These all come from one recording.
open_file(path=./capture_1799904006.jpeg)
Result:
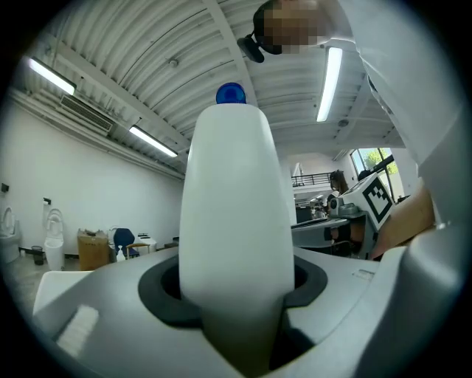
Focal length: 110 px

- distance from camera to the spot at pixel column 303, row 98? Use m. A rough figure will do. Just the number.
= 1.3
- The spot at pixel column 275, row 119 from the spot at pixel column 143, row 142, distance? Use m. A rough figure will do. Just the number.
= 3.1
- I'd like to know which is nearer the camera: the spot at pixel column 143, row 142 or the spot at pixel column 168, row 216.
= spot at pixel column 143, row 142
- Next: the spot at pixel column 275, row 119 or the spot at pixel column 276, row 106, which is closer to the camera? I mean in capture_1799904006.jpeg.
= spot at pixel column 276, row 106
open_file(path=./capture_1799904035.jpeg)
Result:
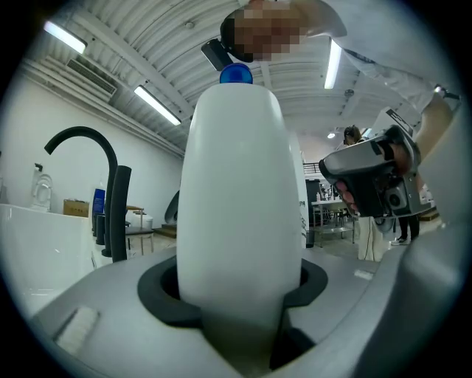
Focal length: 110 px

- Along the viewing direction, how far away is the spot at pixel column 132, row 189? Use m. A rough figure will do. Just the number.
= 2.2
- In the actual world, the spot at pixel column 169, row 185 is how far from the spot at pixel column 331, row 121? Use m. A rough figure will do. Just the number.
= 5.0
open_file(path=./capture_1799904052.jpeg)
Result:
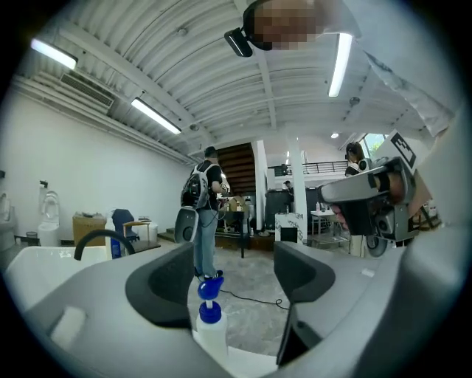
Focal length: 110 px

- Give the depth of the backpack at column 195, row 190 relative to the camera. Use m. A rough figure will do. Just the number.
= 1.2
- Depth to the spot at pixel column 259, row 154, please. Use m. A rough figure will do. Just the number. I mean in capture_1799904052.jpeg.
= 2.9
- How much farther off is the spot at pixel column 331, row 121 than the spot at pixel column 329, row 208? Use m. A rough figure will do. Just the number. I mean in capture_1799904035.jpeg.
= 0.4
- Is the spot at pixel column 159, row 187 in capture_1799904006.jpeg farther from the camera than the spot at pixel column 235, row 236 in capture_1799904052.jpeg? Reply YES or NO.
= YES.
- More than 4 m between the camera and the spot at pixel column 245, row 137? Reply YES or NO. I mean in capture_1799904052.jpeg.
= NO.
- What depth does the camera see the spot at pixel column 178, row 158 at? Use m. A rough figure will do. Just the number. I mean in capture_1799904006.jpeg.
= 3.0
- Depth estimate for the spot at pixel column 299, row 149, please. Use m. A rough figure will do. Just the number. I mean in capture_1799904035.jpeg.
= 2.2
